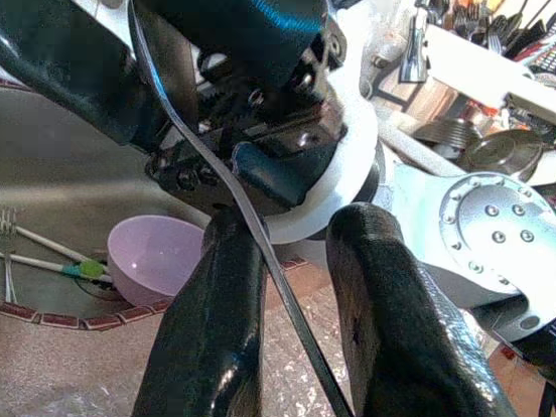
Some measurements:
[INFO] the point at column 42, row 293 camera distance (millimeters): 400
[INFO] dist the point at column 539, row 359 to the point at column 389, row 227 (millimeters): 153
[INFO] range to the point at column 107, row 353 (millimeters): 204
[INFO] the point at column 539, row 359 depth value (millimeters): 188
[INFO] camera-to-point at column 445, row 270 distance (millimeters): 177
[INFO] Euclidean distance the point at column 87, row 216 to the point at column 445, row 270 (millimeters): 479
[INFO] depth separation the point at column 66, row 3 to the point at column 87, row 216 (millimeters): 416
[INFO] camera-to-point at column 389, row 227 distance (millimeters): 87
